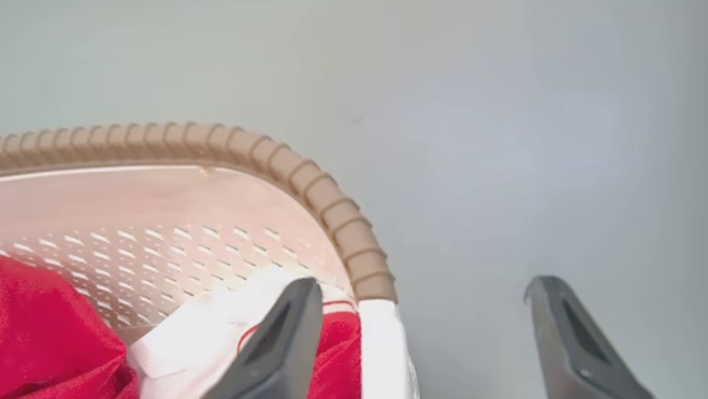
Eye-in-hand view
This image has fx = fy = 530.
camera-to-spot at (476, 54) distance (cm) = 31.6
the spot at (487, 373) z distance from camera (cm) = 22.9
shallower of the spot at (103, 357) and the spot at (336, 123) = spot at (103, 357)
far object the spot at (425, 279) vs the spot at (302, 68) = spot at (302, 68)
